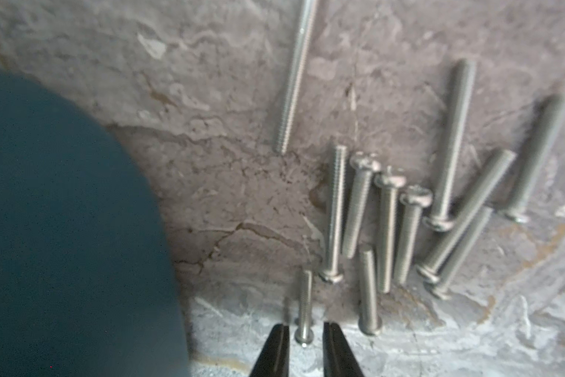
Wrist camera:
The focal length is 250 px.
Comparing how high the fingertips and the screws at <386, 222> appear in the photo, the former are lower.
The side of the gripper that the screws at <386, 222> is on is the right.
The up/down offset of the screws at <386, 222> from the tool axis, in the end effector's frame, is 1.8 in up.
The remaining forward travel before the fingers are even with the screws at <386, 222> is 0.2 in.
